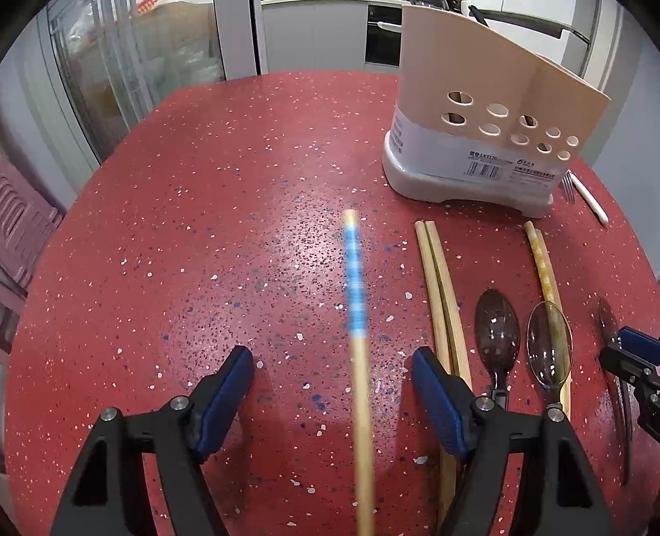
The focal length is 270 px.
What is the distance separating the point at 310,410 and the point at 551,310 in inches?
6.02

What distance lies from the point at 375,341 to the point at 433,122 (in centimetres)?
12.8

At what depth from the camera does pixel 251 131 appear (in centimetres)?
24.2

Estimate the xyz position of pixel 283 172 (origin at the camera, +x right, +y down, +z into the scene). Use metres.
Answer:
(-0.036, -0.075, 0.197)

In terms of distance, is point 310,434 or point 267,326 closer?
point 310,434

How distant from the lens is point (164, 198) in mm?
188

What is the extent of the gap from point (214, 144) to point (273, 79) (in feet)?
0.774

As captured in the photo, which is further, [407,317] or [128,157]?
[128,157]

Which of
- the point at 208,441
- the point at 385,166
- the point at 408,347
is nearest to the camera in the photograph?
the point at 208,441

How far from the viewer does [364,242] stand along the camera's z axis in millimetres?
158

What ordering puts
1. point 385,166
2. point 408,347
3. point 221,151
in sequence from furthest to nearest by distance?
point 221,151 → point 385,166 → point 408,347

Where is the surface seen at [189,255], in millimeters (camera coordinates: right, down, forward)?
(-90, -9, 154)

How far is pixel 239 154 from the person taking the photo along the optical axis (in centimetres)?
21.6

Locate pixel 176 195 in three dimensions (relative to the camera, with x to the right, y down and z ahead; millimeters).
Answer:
(-126, -61, 189)

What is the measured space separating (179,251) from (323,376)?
0.121m

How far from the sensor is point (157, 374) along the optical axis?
4.41 inches

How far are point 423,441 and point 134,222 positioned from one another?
24.9 cm

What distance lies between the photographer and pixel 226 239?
16.0 cm

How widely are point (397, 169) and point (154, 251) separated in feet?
0.584

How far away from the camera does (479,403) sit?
0.068 metres

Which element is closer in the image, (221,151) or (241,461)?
(241,461)

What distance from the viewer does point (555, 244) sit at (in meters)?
0.163

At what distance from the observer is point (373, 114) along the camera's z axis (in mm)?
264
